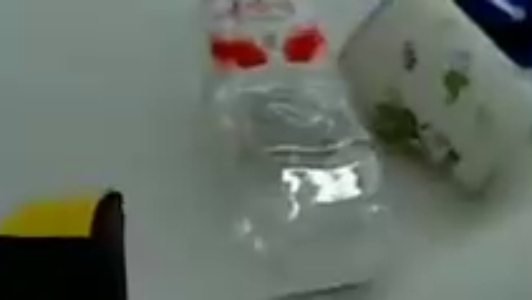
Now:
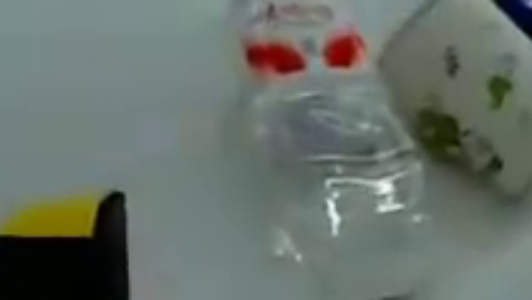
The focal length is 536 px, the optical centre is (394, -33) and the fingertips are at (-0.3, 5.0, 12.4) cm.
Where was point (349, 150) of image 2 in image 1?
[305, 141]
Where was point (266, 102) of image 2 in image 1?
[228, 94]
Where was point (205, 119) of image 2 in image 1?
[176, 114]
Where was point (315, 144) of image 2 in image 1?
[274, 135]
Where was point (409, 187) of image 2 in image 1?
[365, 178]
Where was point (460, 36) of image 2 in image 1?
[418, 32]
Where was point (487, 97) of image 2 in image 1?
[443, 91]
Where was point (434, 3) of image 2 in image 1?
[394, 0]
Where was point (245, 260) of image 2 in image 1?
[212, 247]
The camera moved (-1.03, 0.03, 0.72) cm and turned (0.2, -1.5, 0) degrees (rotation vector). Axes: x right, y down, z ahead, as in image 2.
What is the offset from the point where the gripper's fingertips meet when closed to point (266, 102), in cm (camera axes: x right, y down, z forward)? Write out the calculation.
Match in image 1: (228, 94)
Lens distortion: too large to triangulate
Depth ≈ 17.3 cm
Right of the camera ≈ -4.3 cm
Down from the camera ≈ 4.5 cm
From the fingertips = (right, down, depth) - fingertips = (-4.3, 4.5, 17.3) - (-0.3, 5.0, 12.4) = (-4.0, -0.5, 4.9) cm
Between the fingers? no
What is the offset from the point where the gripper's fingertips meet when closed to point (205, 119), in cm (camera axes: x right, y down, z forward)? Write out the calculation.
Match in image 1: (176, 114)
Lens distortion: too large to triangulate
Depth ≈ 21.4 cm
Right of the camera ≈ -8.1 cm
Down from the camera ≈ 6.5 cm
From the fingertips = (right, down, depth) - fingertips = (-8.1, 6.5, 21.4) - (-0.3, 5.0, 12.4) = (-7.8, 1.5, 9.0) cm
Between the fingers? no
